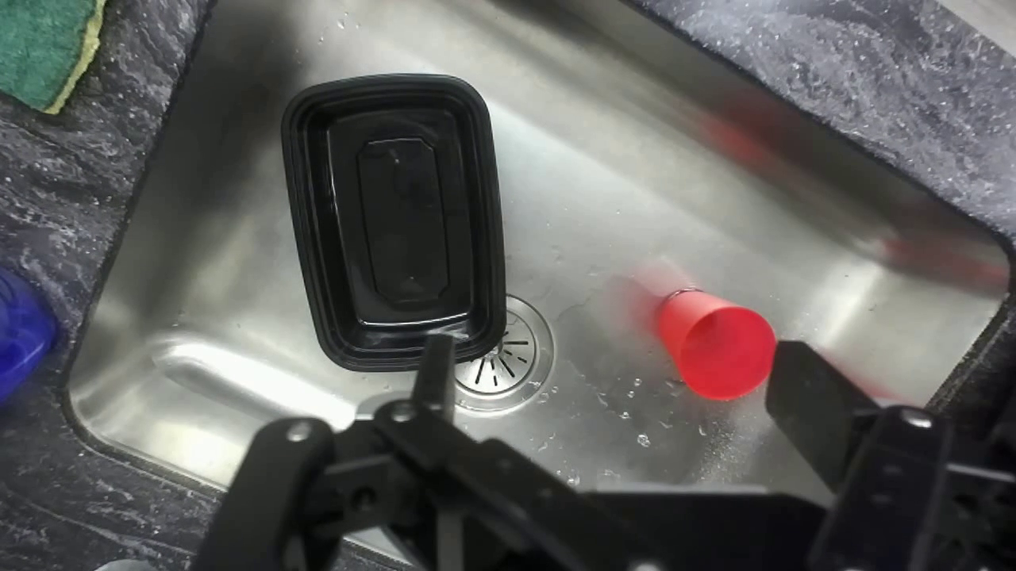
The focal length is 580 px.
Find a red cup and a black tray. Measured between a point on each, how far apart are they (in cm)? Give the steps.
Red cup: at (717, 338), depth ≈ 44.9 cm
Black tray: at (386, 133), depth ≈ 45.4 cm
Offset across the image ≈ 30.2 cm
Depth offset = 45.4 − 44.9 = 0.5 cm
Total distance = √(offset across the image² + depth offset²) = √(30.2² + 0.5²) = 30.2 cm
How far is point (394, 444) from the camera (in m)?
0.107
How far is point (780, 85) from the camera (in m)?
0.335
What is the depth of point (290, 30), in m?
0.425
